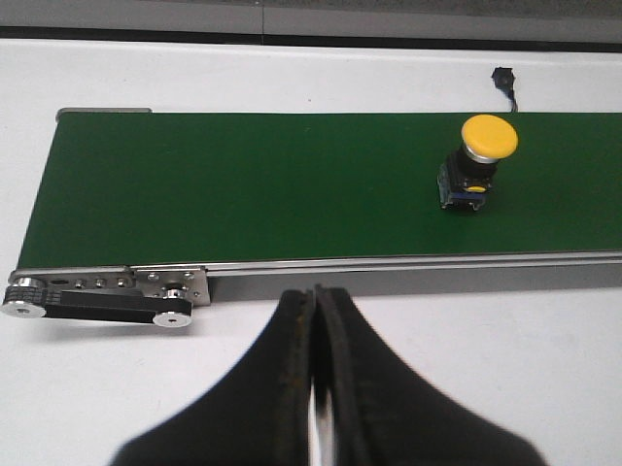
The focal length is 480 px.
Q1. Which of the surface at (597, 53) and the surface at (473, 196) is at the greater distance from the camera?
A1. The surface at (597, 53)

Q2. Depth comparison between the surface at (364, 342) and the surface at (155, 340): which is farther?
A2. The surface at (155, 340)

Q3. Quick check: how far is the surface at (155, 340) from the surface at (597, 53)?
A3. 63.2 cm

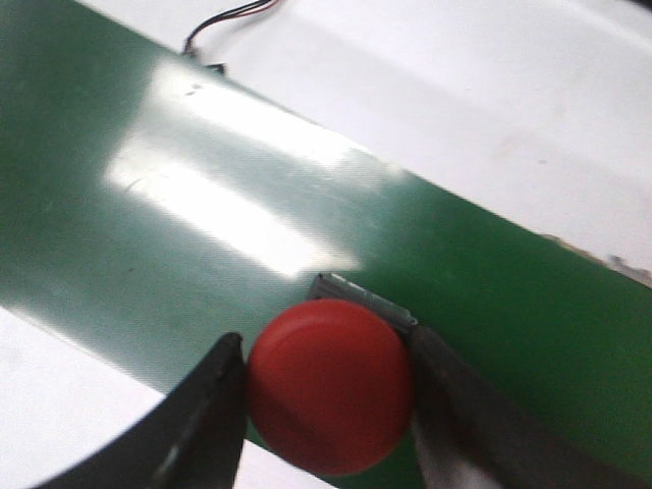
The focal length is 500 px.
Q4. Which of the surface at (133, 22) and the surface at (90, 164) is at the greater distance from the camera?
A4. The surface at (133, 22)

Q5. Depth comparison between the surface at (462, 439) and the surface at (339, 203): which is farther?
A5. The surface at (339, 203)

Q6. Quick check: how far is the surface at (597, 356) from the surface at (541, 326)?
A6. 2.9 cm

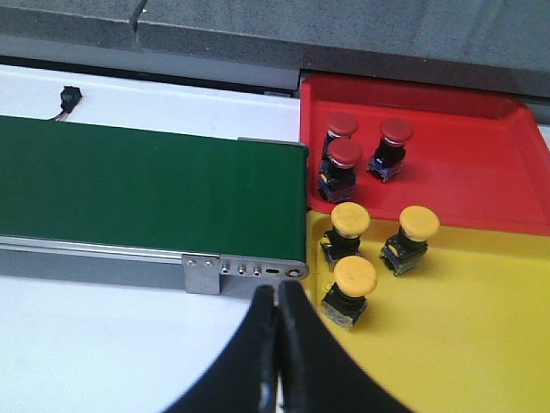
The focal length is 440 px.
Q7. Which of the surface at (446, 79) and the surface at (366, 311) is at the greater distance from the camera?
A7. The surface at (446, 79)

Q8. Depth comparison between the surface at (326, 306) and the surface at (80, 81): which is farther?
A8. The surface at (80, 81)

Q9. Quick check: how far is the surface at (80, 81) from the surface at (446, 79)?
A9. 50.9 cm

